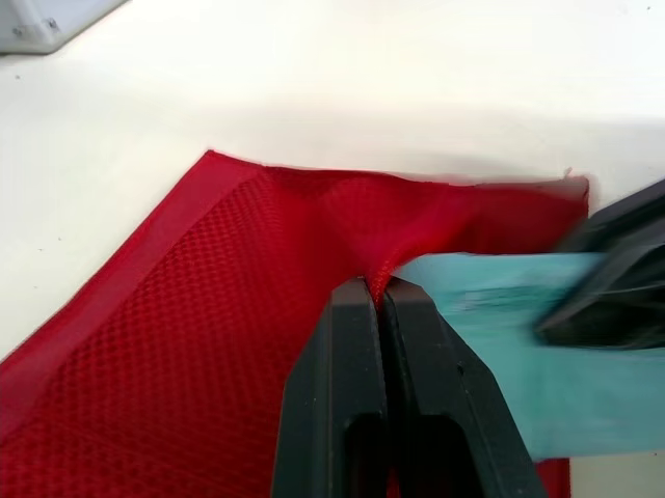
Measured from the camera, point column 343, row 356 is 0.064 m away.
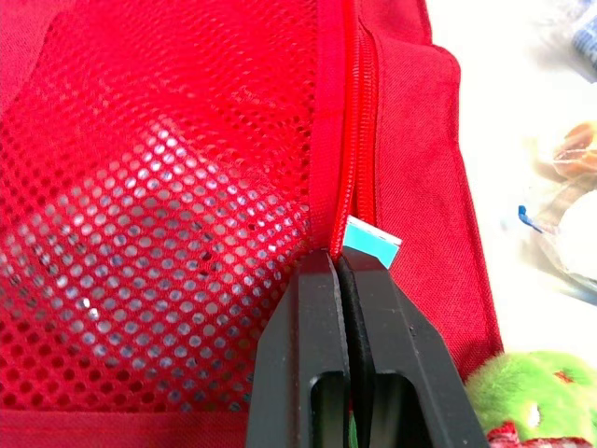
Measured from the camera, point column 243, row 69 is 0.123 m away.
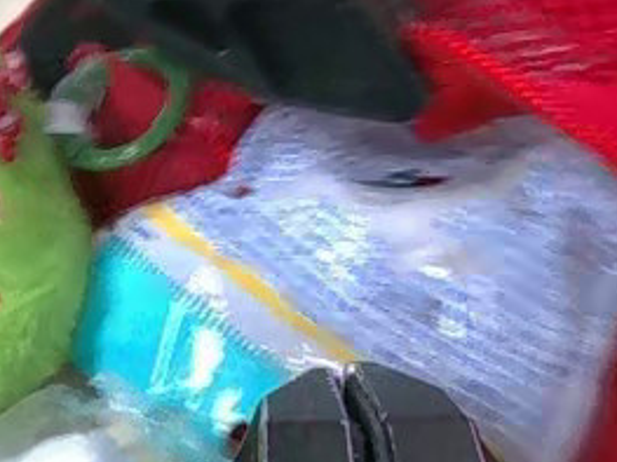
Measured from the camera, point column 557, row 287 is 0.109 m away.
